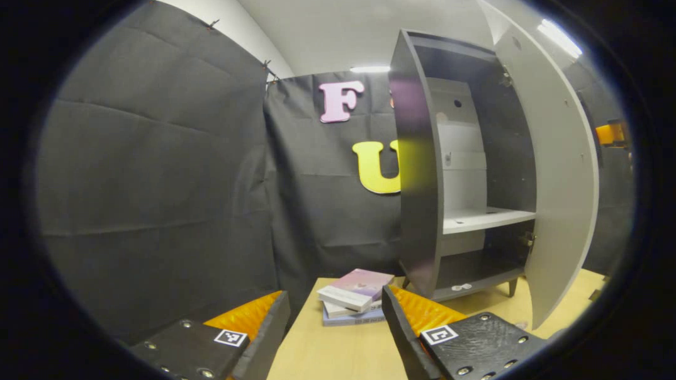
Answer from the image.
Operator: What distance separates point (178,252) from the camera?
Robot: 475mm
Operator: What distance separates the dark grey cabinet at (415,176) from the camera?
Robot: 516mm
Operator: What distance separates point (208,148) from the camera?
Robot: 654mm
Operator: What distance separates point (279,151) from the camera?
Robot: 1015mm
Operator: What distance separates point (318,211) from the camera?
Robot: 963mm
